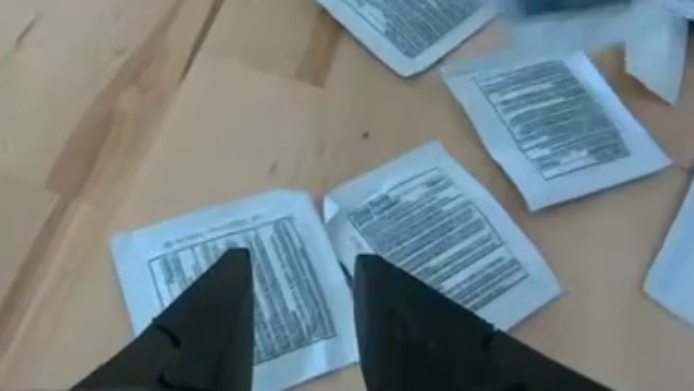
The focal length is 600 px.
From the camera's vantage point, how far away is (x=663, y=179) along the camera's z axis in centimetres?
20.0

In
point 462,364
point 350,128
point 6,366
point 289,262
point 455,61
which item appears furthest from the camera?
point 455,61

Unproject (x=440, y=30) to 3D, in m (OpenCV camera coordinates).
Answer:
(0.032, -0.057, 0.213)

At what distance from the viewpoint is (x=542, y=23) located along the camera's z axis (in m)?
0.15

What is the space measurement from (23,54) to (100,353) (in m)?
0.10

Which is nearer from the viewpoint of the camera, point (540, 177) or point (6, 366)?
point (6, 366)

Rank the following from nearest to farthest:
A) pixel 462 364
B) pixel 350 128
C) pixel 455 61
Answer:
pixel 462 364 → pixel 350 128 → pixel 455 61

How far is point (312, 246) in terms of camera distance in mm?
162

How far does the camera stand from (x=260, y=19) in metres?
0.20

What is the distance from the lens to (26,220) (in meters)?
0.15

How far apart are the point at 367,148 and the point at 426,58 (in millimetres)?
44

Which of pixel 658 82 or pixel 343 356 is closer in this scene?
pixel 343 356

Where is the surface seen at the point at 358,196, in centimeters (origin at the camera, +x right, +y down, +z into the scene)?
(0.2, 0.0, 17.4)

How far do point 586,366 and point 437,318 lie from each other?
0.10 metres

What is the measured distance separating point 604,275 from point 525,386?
0.12 meters

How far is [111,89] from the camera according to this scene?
17.5cm

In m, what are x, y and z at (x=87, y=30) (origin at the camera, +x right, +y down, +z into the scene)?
(-0.085, -0.054, 0.184)

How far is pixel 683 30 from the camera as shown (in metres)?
0.24

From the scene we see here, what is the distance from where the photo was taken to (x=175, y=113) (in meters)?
0.18

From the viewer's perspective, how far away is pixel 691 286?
183 mm

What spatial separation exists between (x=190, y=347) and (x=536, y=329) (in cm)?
12.0

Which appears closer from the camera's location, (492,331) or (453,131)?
(492,331)

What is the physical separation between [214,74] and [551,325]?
0.397 ft
